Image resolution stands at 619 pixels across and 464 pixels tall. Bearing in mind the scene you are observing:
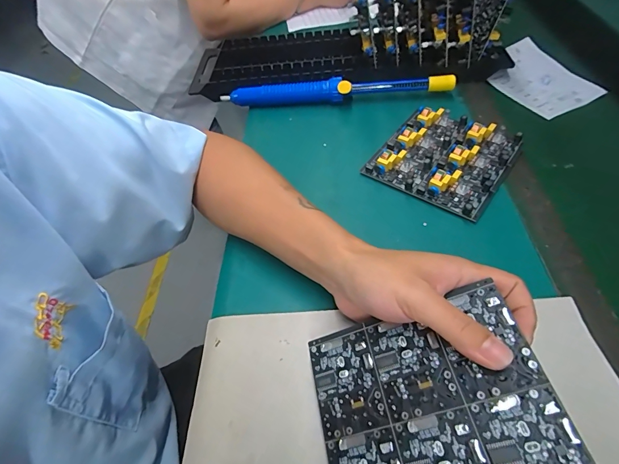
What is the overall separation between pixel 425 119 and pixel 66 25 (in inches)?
30.14

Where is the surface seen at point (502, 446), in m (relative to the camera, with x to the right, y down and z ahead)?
(0.105, 0.117, 0.191)

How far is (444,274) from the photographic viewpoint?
237mm

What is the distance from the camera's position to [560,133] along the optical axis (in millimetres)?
429

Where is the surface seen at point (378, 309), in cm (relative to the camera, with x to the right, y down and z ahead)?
(4.6, 5.2, 23.6)

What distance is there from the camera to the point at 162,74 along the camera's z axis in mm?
790

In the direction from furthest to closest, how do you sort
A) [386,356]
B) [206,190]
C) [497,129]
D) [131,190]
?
[497,129], [206,190], [131,190], [386,356]

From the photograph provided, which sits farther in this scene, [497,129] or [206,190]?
[497,129]

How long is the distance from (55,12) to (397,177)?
2.592 feet

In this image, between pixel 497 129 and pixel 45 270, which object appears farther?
pixel 497 129

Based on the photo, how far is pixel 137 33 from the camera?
731mm

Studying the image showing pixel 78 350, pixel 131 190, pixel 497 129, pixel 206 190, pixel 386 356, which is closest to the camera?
pixel 386 356

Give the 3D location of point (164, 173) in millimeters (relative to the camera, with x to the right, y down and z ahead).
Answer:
(-133, -53, 323)

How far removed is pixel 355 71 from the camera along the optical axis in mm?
492

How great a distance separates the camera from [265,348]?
295 mm

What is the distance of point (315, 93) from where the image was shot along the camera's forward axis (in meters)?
0.493

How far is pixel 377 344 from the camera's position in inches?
9.85

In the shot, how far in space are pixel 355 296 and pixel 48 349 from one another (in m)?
0.216

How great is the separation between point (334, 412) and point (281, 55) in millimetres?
511

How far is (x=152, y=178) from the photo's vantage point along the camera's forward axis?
0.316m

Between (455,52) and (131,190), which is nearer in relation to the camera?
(131,190)

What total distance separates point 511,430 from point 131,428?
308 millimetres

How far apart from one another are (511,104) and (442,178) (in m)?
0.202
